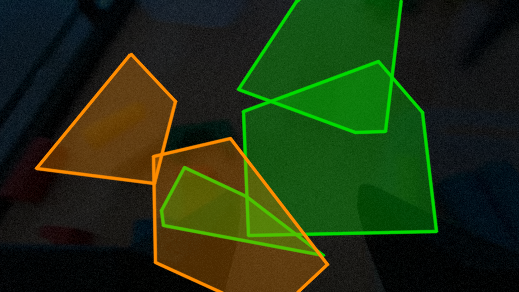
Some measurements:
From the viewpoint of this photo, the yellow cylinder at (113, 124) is 11.0 in away.
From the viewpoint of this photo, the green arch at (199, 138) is 11.0 in away.
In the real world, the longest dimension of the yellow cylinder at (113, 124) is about 2.6 in.
